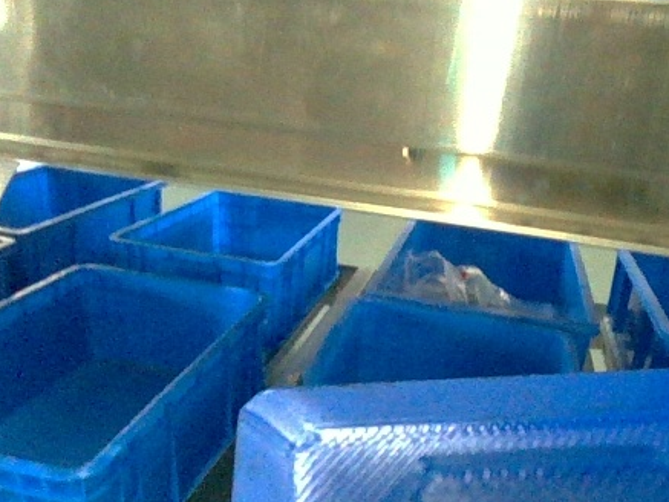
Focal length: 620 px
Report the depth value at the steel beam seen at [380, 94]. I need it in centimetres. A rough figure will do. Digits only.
27

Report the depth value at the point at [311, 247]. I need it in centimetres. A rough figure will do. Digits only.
121

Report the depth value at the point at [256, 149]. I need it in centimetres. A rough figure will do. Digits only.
29

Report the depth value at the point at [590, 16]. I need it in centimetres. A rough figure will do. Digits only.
23

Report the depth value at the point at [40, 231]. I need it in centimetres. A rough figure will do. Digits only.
113

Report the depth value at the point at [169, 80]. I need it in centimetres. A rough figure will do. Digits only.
29

